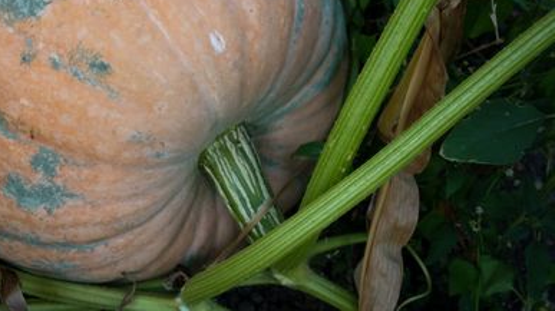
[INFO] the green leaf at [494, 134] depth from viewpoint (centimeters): 97.3
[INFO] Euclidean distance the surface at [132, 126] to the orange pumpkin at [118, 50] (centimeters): 5.4
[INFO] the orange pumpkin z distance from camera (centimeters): 99.0
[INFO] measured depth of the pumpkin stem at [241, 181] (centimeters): 108.1
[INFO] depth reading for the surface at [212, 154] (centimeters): 107.8
